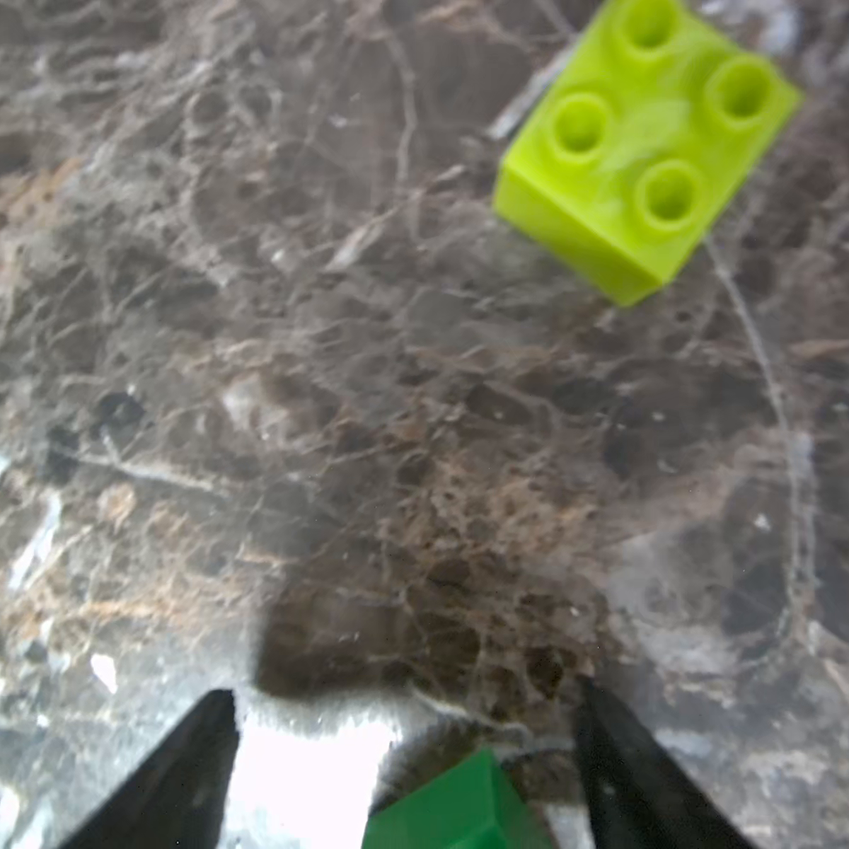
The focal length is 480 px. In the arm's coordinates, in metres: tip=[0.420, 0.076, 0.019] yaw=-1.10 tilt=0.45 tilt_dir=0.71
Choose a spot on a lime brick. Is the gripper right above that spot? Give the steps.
Lime brick: at (647, 147)
Going straight down, the gripper lands at: (407, 692)
Gap right in the picture ≈ 0.038 m
Gap up in the picture ≈ 0.092 m
Picture right, in the arm's axes = (cos(yaw), sin(yaw)) = (cos(-1.10), sin(-1.10)) = (0.454, -0.891)
Picture up, in the arm's axes = (-sin(yaw), cos(yaw)) = (0.891, 0.454)
Move = gap right · picture right + gap up · picture up = 0.038 · (0.454, -0.891) + 0.092 · (0.891, 0.454) = (0.099, 0.008) m
Goal = tip + move = (0.420, 0.076) + (0.099, 0.008) = (0.519, 0.084) m
Distance to move = √(0.099² + 0.008²) = 0.099 m
Lined up (within 0.02 m)? 0.099 ≥ 0.02, so no
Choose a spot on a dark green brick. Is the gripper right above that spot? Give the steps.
Dark green brick: at (457, 808)
Going straight down, the gripper lands at: (407, 692)
Gap right in the picture ≈ 0.010 m
Gap up in the picture ≈ -0.015 m
Picture right, in the arm's axes = (cos(yaw), sin(yaw)) = (cos(-1.10), sin(-1.10)) = (0.454, -0.891)
Picture up, in the arm's axes = (-sin(yaw), cos(yaw)) = (0.891, 0.454)
Move = gap right · picture right + gap up · picture up = 0.010 · (0.454, -0.891) + (-0.015) · (0.891, 0.454) = (-0.009, -0.016) m
Goal = tip + move = (0.420, 0.076) + (-0.009, -0.016) = (0.411, 0.060) m
Distance to move = √((-0.009)² + (-0.016)²) = 0.018 m
Lined up (within 0.02 m)? 0.018 < 0.02, so yes
